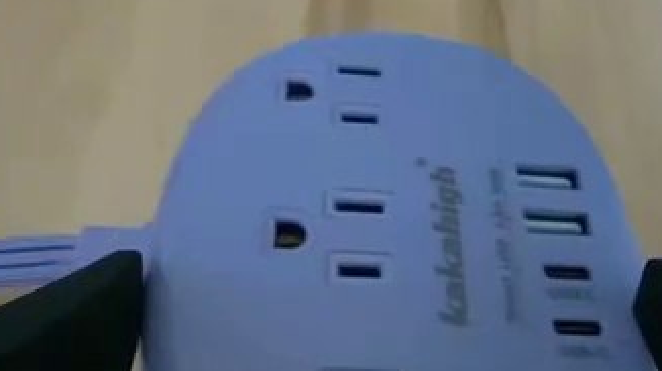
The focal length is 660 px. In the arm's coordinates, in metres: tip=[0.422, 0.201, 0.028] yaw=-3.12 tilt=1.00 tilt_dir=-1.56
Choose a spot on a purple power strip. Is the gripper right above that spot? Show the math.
Purple power strip: pixel (381, 278)
Going straight down, the gripper lands at: (398, 289)
Offset right in the image: about -0.003 m
Offset up in the image: about 0.002 m
Image right, in the arm's axes = (cos(yaw), sin(yaw)) = (cos(-3.12), sin(-3.12)) = (-1.000, -0.022)
Image up, in the arm's axes = (-sin(yaw), cos(yaw)) = (0.022, -1.000)
Move = offset right * image right + offset up * image up = -0.003 * (-1.000, -0.022) + 0.002 * (0.022, -1.000) = (0.003, -0.002) m
New position = tip + move = (0.422, 0.201) + (0.003, -0.002) = (0.425, 0.199) m
Length of the move = sqrt(0.003^2 + (-0.002)^2) = 0.004 m
Lined up (within 0.02 m)? 0.004 < 0.02, so yes
